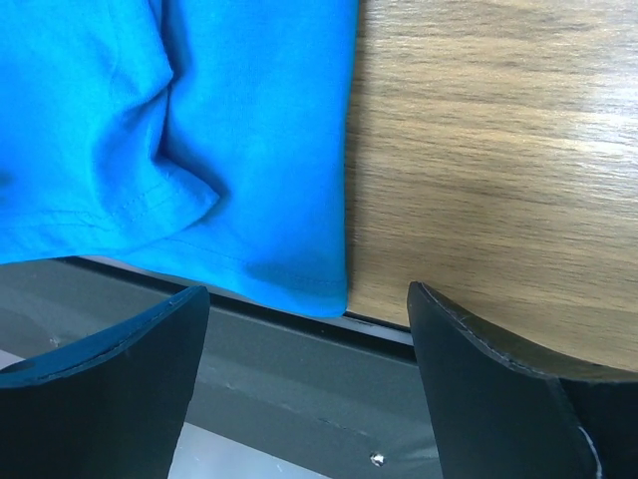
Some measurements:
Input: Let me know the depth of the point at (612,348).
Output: 13.7 cm
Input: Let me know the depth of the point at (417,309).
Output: 13.8 cm
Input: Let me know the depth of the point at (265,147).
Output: 14.0 cm
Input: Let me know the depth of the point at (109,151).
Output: 14.8 cm
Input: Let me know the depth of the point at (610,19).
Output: 9.3 cm
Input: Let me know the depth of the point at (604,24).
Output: 9.4 cm
